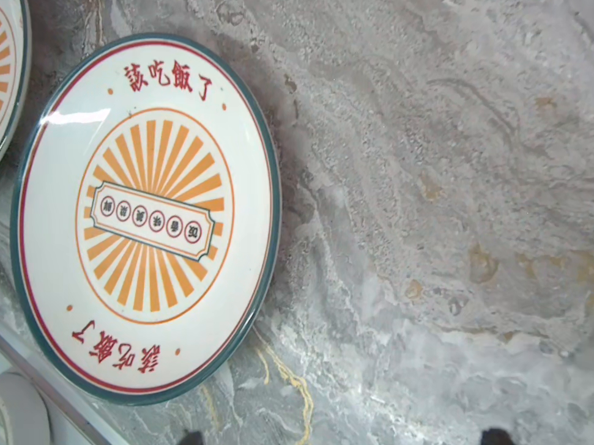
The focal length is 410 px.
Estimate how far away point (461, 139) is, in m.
0.200
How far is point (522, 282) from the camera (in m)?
0.187
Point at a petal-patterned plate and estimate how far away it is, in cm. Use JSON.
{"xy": [147, 202], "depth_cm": 25.8}
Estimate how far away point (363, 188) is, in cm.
21.6
